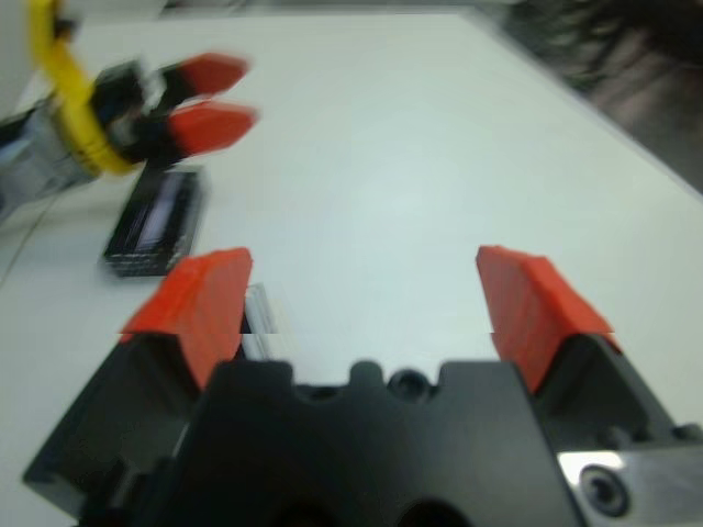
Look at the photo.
Question: What's the distance between the surface at (316, 40) and the surface at (510, 110) (centimetres)?
Answer: Approx. 34.7 cm

Question: From this vantage point, how far off is the surface at (458, 352) (centimetres)?
Answer: Approx. 24.9 cm

Question: Would you say the surface at (480, 317) or the surface at (510, 110) is farther from the camera?
Answer: The surface at (510, 110)

Question: Is the surface at (152, 158) nearer than 14 cm to the camera or not? Write 1 for yes and 0 for no.
Answer: 0

Question: What is the direct line distance between the surface at (480, 317) and the surface at (152, 158) (centimetres)?
Answer: Approx. 27.9 cm

Question: Guess how far the surface at (416, 17) is from the lens. Answer in centimetres.
Answer: Approx. 68.5 cm

Question: Find the distance between the surface at (316, 40) and the camera. Answer in centimetres.
Answer: Approx. 56.2 cm

